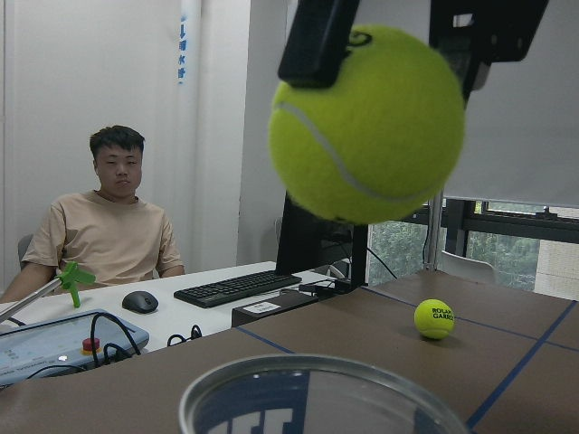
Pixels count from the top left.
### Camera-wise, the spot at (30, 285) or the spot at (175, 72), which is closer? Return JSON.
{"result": "spot at (30, 285)"}

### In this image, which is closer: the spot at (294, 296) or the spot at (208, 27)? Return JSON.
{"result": "spot at (294, 296)"}

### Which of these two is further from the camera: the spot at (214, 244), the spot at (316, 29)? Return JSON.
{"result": "spot at (214, 244)"}

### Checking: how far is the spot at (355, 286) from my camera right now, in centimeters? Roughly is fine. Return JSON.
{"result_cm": 115}

